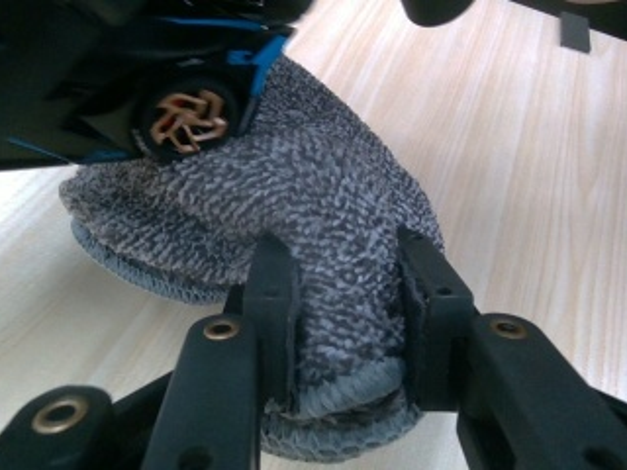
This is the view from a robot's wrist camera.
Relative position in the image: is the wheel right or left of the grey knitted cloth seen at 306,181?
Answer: Left
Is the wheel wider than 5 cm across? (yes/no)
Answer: No
